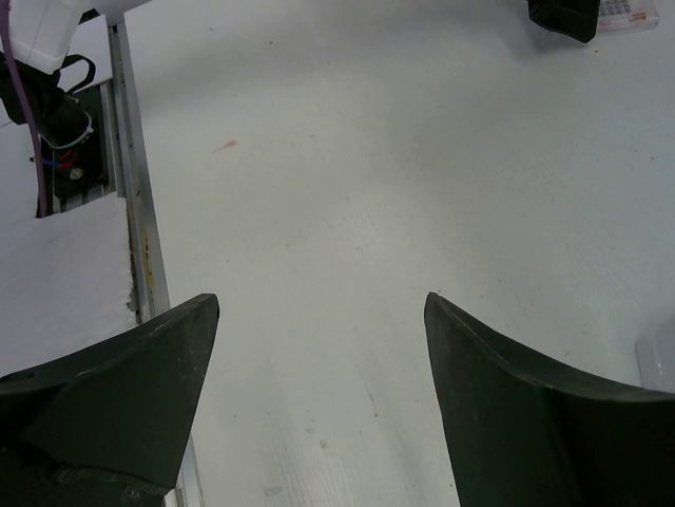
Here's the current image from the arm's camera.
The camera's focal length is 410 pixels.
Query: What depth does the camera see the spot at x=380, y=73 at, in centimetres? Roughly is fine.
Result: The camera is 51 cm from the spot at x=380, y=73.
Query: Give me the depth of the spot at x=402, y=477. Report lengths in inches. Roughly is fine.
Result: Close to 12 in.
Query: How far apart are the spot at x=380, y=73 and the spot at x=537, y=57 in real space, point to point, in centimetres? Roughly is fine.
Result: approx 18 cm
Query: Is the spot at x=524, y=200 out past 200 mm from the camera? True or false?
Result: True
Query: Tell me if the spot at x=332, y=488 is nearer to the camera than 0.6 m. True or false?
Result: True
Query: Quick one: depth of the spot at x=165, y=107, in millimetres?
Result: Looks like 566 mm.
